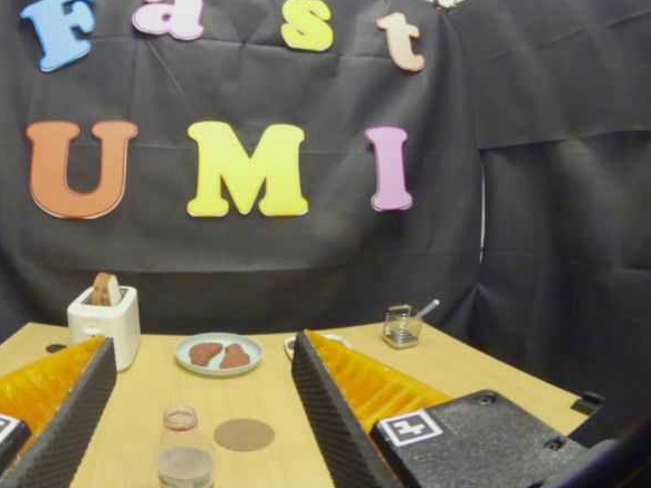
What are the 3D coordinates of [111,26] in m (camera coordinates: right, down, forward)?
(-0.609, -0.775, 0.789)

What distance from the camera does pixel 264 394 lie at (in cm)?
65.0

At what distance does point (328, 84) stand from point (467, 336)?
121.7cm

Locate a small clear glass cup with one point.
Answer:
(403,326)

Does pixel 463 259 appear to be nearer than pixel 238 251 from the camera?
No

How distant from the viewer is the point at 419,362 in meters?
0.809

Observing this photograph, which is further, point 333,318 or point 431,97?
point 431,97

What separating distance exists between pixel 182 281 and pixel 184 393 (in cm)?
39.4

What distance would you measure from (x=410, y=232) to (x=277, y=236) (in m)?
0.479

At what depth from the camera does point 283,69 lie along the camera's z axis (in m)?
1.034

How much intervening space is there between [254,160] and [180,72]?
381 millimetres

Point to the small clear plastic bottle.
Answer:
[187,465]

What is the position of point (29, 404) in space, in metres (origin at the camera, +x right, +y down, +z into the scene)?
(-0.080, 0.061, 0.073)

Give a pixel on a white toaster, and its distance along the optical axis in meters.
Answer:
(106, 322), 0.590 meters

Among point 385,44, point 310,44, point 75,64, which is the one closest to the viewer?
point 75,64

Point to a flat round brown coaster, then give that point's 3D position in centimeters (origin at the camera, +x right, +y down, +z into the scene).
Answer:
(245, 433), at (-9.9, 35.9, 51.6)

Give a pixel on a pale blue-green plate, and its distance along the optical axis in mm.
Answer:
(218, 353), 794 mm

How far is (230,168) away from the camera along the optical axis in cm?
96.5

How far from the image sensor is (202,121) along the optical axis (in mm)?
932

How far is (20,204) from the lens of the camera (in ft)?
2.349

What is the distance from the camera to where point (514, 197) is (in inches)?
48.91

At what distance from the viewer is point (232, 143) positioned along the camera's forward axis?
968 mm
